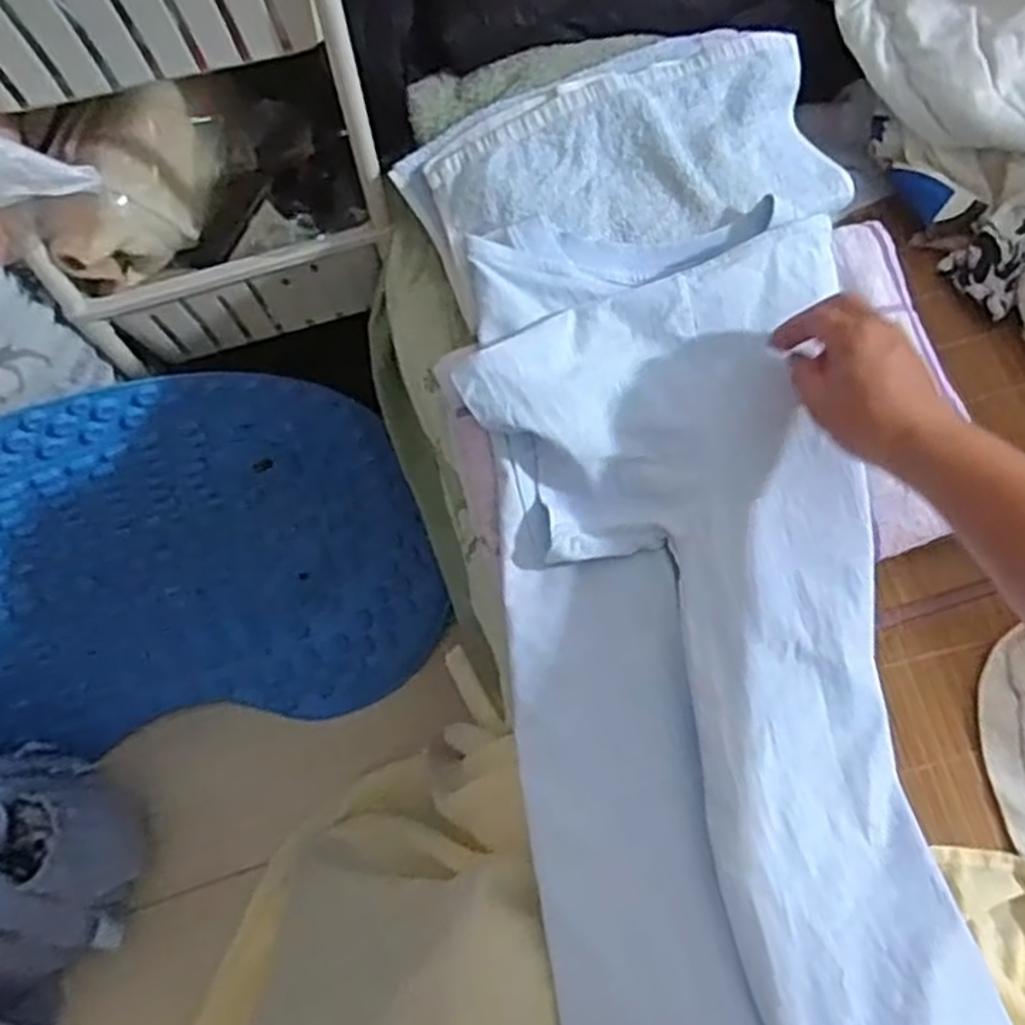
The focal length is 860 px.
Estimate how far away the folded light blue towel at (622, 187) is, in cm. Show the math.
Endpoints: (407, 204), (800, 62)
Real size ≈ 31.5 cm
Size in pixels = √((800 - 407)² + (204 - 62)²) = 418 px
Depth = focal length × real size / size in pixels = 860 × 31.5 / 418 = 64.8 cm
